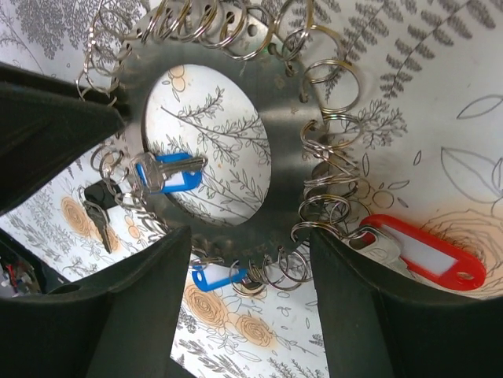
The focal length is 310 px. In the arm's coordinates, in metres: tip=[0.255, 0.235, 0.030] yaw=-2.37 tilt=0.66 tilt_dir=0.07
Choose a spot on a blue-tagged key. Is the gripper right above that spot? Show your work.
Blue-tagged key: pixel (163, 173)
Where the gripper would land: (264, 217)
Gap right in the picture: about -0.063 m
Gap up in the picture: about 0.014 m
Picture right, in the arm's axes = (cos(yaw), sin(yaw)) = (cos(-2.37), sin(-2.37)) = (-0.717, -0.697)
Picture up, in the arm's axes = (-sin(yaw), cos(yaw)) = (0.697, -0.717)
Move = gap right * picture right + gap up * picture up = -0.063 * (-0.717, -0.697) + 0.014 * (0.697, -0.717) = (0.055, 0.034) m
Goal = tip + move = (0.255, 0.235) + (0.055, 0.034) = (0.310, 0.269) m
Length of the move = sqrt(0.055^2 + 0.034^2) = 0.065 m
Lined up (within 0.02 m)? 0.065 >= 0.02, so no
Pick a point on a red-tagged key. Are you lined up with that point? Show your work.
Red-tagged key: pixel (442, 263)
Where the gripper would land: (264, 217)
Gap right in the picture: about 0.081 m
Gap up in the picture: about 0.003 m
Picture right, in the arm's axes = (cos(yaw), sin(yaw)) = (cos(-2.37), sin(-2.37)) = (-0.717, -0.697)
Picture up, in the arm's axes = (-sin(yaw), cos(yaw)) = (0.697, -0.717)
Move = gap right * picture right + gap up * picture up = 0.081 * (-0.717, -0.697) + 0.003 * (0.697, -0.717) = (-0.056, -0.059) m
Goal = tip + move = (0.255, 0.235) + (-0.056, -0.059) = (0.199, 0.176) m
Length of the move = sqrt((-0.056)^2 + (-0.059)^2) = 0.081 m
Lined up (within 0.02 m)? 0.081 >= 0.02, so no
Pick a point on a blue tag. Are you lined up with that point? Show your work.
Blue tag: pixel (182, 181)
Where the gripper would land: (264, 217)
Gap right in the picture: about -0.052 m
Gap up in the picture: about 0.010 m
Picture right, in the arm's axes = (cos(yaw), sin(yaw)) = (cos(-2.37), sin(-2.37)) = (-0.717, -0.697)
Picture up, in the arm's axes = (-sin(yaw), cos(yaw)) = (0.697, -0.717)
Move = gap right * picture right + gap up * picture up = -0.052 * (-0.717, -0.697) + 0.010 * (0.697, -0.717) = (0.044, 0.029) m
Goal = tip + move = (0.255, 0.235) + (0.044, 0.029) = (0.299, 0.264) m
Length of the move = sqrt(0.044^2 + 0.029^2) = 0.053 m
Lined up (within 0.02 m)? 0.053 >= 0.02, so no
